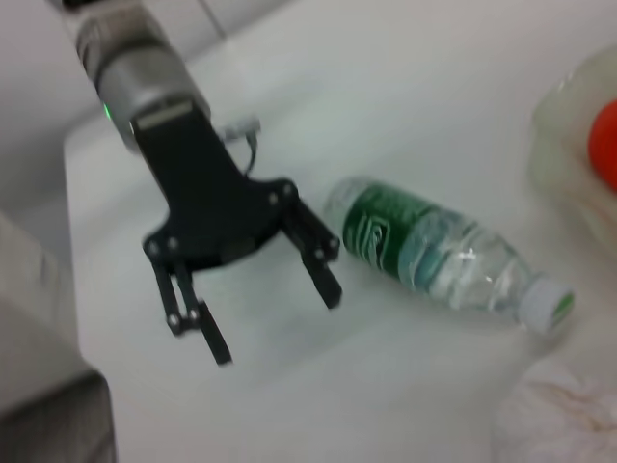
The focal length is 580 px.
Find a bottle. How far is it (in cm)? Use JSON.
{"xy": [434, 256], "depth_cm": 36.3}
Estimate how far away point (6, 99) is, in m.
0.746
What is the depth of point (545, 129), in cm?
39.9
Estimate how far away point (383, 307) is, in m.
0.417
